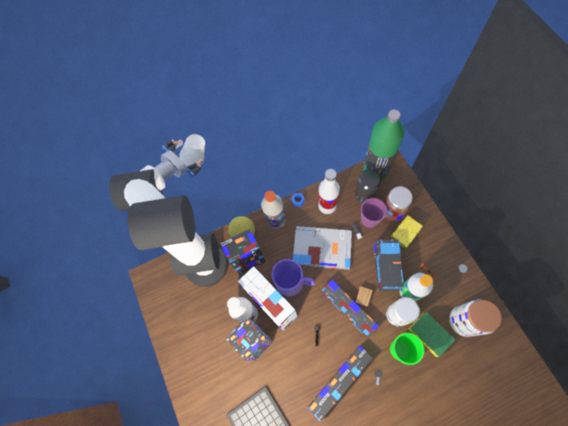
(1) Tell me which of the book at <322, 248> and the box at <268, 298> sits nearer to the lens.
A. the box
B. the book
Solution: A. the box
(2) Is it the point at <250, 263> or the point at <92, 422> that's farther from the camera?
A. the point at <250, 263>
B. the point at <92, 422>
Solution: B. the point at <92, 422>
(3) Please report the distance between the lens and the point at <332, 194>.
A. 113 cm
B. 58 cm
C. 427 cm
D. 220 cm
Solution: A. 113 cm
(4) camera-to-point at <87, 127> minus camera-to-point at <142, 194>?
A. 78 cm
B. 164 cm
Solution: B. 164 cm
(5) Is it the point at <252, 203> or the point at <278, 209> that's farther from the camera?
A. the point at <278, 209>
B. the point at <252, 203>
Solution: B. the point at <252, 203>
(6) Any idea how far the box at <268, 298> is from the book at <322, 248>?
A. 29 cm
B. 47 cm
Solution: A. 29 cm
